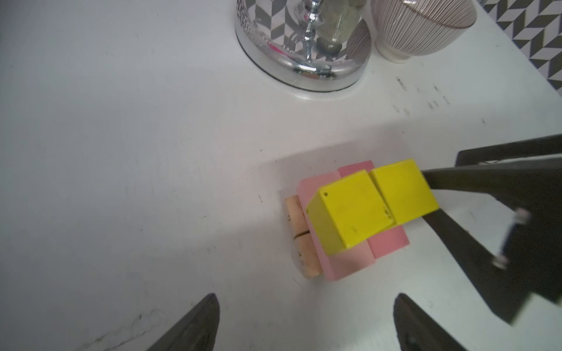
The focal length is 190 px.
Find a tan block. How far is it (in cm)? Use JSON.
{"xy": [293, 210], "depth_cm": 13.4}
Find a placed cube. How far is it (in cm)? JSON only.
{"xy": [399, 178], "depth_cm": 10.4}
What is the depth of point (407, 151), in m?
0.20
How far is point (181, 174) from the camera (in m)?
0.14
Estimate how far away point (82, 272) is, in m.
0.11
